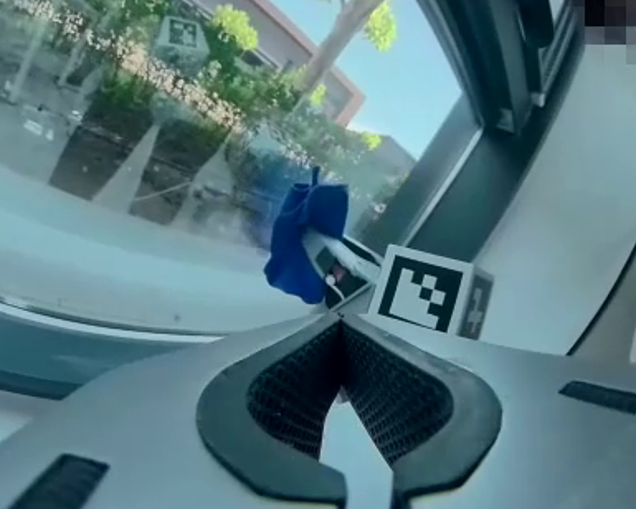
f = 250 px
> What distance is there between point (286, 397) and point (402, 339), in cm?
4.4
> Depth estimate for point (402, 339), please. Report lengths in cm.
9.0
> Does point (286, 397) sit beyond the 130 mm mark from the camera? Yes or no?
no
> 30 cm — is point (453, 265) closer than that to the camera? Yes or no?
yes
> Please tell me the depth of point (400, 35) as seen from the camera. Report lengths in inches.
9.6
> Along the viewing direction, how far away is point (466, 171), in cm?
44.1
